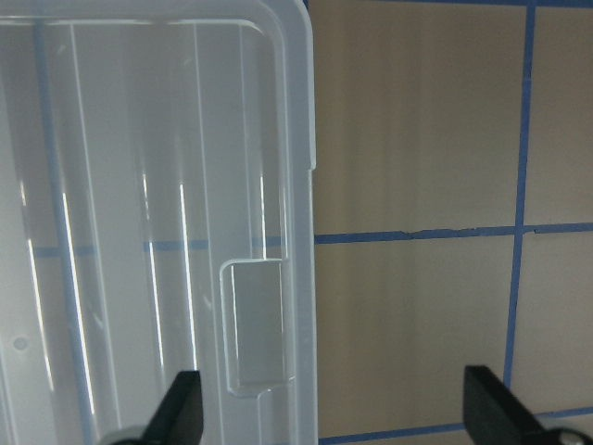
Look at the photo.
The z-distance from the camera to the point at (188, 50) is 39.6 centimeters.
The distance of the point at (568, 68) from the point at (199, 282) is about 44.8 centimeters.
Between the point at (39, 195) and the point at (397, 319), the lens is nearest to the point at (39, 195).
The distance between the lens and the point at (81, 256) is 41.7 centimeters.
Judging by eye, the point at (143, 95) is 39.8 centimeters from the camera.
The depth of the point at (568, 68) is 45.1 centimeters.
